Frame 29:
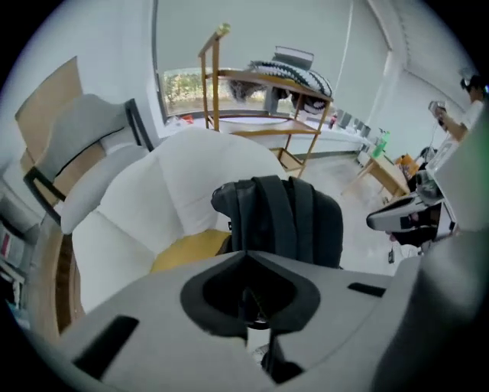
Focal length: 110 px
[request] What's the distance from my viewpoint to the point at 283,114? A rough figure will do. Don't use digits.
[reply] Ninety-nine centimetres.
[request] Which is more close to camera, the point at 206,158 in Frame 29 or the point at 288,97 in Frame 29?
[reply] The point at 206,158 in Frame 29.
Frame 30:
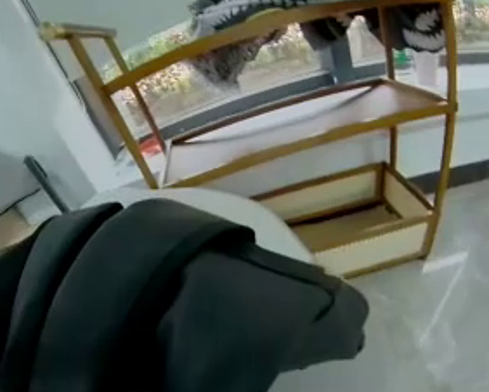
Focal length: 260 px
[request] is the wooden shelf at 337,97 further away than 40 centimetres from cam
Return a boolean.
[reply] True
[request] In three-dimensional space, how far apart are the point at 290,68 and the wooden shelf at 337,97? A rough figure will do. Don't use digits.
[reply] Thirty-seven centimetres.
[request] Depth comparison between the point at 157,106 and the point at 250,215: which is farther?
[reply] The point at 157,106.
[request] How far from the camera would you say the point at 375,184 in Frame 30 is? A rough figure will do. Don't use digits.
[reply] Ninety-four centimetres.
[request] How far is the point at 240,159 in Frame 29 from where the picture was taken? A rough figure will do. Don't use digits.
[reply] Forty centimetres.
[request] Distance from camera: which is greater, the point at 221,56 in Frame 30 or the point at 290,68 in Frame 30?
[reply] The point at 290,68 in Frame 30.
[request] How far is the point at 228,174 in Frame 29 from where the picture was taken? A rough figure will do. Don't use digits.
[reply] Thirty-nine centimetres.
